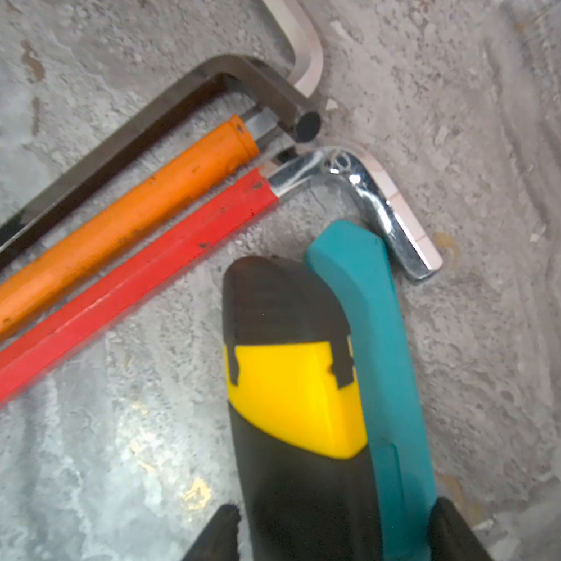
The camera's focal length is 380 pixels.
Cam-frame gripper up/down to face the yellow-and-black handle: up
